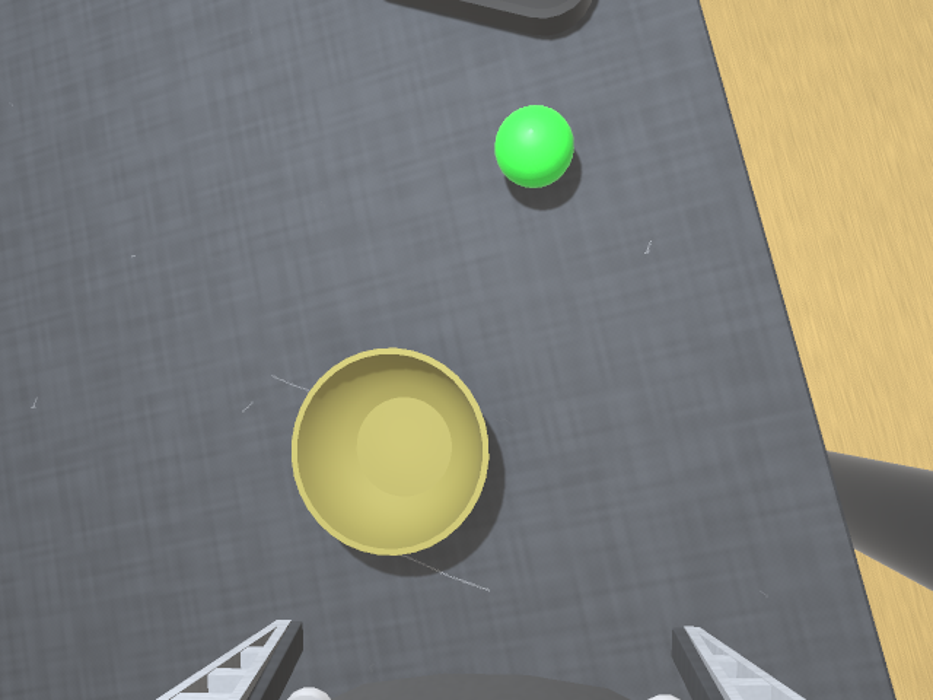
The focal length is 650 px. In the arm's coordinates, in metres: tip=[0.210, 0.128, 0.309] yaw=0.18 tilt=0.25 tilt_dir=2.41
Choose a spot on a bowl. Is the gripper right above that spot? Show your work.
Bowl: at (389, 451)
Spot straight below the gripper: (553, 483)
Offset right in the picture ≈ -0.086 m
Offset up in the picture ≈ 0.015 m
Picture right, in the arm's axes = (cos(yaw), sin(yaw)) = (cos(0.18), sin(0.18)) = (0.984, 0.179)
Picture up, in the arm's axes = (-sin(yaw), cos(yaw)) = (-0.179, 0.984)
Move = offset right × picture right + offset up × picture up = -0.086 × (0.984, 0.179) + 0.015 × (-0.179, 0.984) = (-0.087, -0.001) m
Goal = tip + move = (0.210, 0.128) + (-0.087, -0.001) = (0.123, 0.127) m
Distance to move = √((-0.087)² + (-0.001)²) = 0.087 m
Lined up (within 0.02 m)? 0.087 ≥ 0.02, so no
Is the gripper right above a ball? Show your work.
Ball: at (534, 146)
Spot straight below the gripper: (553, 483)
Offset right in the picture ≈ -0.006 m
Offset up in the picture ≈ 0.163 m
Picture right, in the arm's axes = (cos(yaw), sin(yaw)) = (cos(0.18), sin(0.18)) = (0.984, 0.179)
Picture up, in the arm's axes = (-sin(yaw), cos(yaw)) = (-0.179, 0.984)
Move = offset right × picture right + offset up × picture up = -0.006 × (0.984, 0.179) + 0.163 × (-0.179, 0.984) = (-0.035, 0.159) m
Goal = tip + move = (0.210, 0.128) + (-0.035, 0.159) = (0.175, 0.287) m
Distance to move = √((-0.035)² + 0.159²) = 0.163 m
Lined up (within 0.02 m)? 0.163 ≥ 0.02, so no
